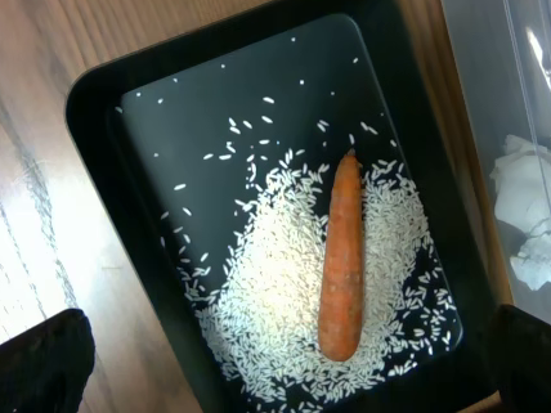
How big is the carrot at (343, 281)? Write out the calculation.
True size ≈ 12.9 cm
Edges: (336, 361), (355, 157)
Apparent size = √((355 − 336)² + (361 − 157)²) = 205 px
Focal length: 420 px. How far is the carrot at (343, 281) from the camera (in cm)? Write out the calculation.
Distance from the camera = focal length × true size / apparent size = 420 × 12.9 / 205 = 26.4 cm
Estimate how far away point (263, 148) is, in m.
0.264
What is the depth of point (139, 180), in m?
0.257
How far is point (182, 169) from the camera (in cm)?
25.9
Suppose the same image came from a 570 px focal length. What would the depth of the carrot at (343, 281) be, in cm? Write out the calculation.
Distance from the camera = focal length × true size / apparent size = 570 × 12.9 / 205 = 35.9 cm
